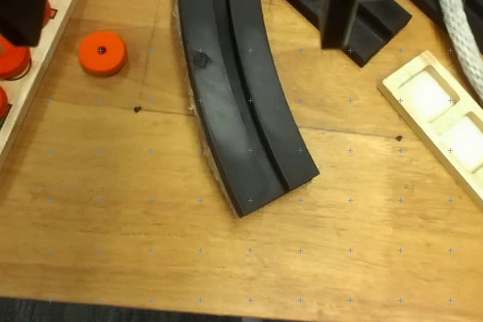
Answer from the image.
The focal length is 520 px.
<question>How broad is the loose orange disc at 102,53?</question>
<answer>0.038 m</answer>
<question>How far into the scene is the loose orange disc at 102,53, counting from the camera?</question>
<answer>0.423 m</answer>
